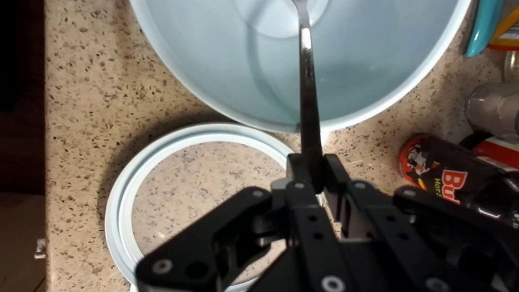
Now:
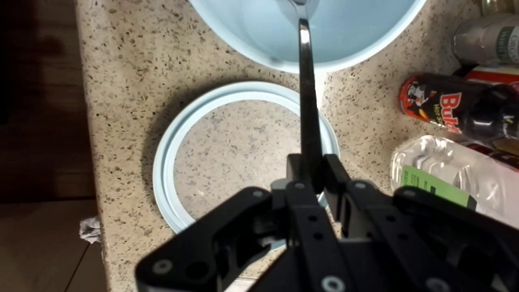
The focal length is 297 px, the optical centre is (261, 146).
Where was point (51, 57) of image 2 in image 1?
hidden
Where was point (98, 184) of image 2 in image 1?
[47, 211]
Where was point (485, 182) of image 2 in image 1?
hidden
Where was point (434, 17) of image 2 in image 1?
[448, 76]
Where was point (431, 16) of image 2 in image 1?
[444, 74]
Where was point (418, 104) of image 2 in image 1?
[418, 172]
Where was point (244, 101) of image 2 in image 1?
[221, 143]
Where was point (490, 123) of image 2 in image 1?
[497, 216]
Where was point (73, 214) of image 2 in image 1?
hidden
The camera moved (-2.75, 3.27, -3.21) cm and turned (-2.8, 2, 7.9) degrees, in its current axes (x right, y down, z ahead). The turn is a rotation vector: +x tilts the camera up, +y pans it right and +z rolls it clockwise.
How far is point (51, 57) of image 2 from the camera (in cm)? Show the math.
In image 1: hidden, so can't triangulate
Depth by eye ~ 98.9 cm
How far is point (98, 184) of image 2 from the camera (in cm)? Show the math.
In image 1: (47, 211)
Lens distortion: small
Corrected for the turn = (47, 211) rotated by (2.8, -2, -7.9) degrees = (44, 227)
Shift in x = 44 - 98 = -54 px
Pixels from centre = 44 - 261 = -217 px
Depth = (focal length * move right - pixels from centre * move ahead) / shift = (297 * (-2.75) - (-217) * (-3.21)) / (-54) = (-816.75 - 696.57) / (-54) = -1513.32 / (-54) = 28.0 cm
